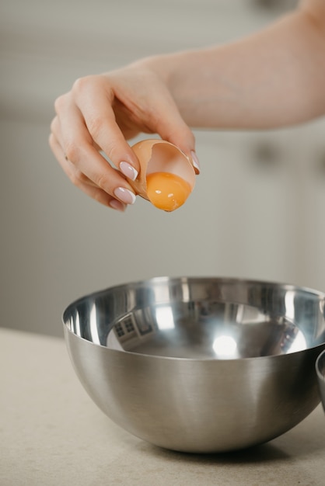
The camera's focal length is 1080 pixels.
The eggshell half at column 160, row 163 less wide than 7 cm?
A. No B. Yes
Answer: B. Yes
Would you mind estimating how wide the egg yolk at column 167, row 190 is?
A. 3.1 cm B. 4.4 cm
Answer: A. 3.1 cm
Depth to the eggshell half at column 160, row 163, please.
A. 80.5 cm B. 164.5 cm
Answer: A. 80.5 cm
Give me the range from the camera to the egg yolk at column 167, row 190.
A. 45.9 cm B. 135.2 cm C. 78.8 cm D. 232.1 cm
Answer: C. 78.8 cm
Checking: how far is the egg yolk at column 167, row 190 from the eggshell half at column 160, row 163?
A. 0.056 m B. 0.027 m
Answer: B. 0.027 m
